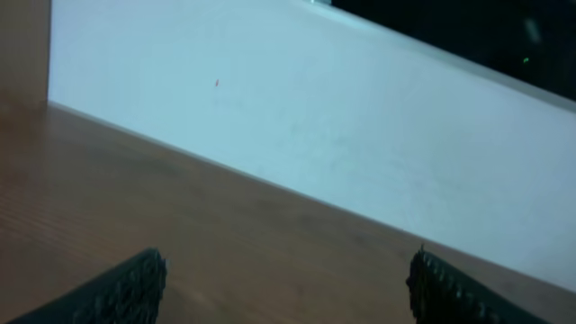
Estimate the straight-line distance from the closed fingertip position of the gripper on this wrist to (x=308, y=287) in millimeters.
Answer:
344

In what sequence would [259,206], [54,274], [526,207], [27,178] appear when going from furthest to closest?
[526,207]
[259,206]
[27,178]
[54,274]

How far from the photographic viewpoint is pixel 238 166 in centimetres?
67.0

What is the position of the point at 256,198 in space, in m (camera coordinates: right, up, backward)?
(-0.066, -0.071, -0.577)

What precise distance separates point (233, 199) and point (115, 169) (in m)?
0.208

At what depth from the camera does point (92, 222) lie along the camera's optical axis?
377mm

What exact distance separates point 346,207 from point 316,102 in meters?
0.251

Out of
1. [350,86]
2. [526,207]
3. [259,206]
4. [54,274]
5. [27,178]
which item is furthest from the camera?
[526,207]

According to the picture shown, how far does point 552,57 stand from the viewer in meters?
0.581

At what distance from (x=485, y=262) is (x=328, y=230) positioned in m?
0.415

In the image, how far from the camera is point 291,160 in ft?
2.141

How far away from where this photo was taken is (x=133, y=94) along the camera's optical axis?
64.2 centimetres

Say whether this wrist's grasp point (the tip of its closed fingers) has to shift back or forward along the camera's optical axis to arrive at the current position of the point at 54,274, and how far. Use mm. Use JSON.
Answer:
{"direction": "forward", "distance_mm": 204}

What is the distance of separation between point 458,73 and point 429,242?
1.222 ft

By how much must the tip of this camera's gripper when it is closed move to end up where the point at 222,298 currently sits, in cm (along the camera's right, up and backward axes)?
(-7.9, -12.7, -24.9)

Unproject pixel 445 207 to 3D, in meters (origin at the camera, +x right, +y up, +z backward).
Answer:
(0.347, -0.101, -0.653)

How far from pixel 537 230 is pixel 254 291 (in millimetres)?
663

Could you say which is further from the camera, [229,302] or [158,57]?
[158,57]

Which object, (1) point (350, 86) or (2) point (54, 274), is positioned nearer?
(2) point (54, 274)

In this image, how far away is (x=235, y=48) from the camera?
1.930 ft

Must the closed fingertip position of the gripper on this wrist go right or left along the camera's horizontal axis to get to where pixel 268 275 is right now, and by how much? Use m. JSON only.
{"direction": "left", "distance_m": 0.029}

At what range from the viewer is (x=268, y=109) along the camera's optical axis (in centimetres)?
62.1

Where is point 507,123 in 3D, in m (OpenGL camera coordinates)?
(0.434, 0.077, -0.580)

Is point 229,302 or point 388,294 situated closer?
point 229,302

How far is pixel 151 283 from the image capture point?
8.6 centimetres

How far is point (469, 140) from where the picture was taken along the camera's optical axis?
1.965ft

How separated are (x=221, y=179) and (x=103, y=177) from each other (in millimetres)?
205
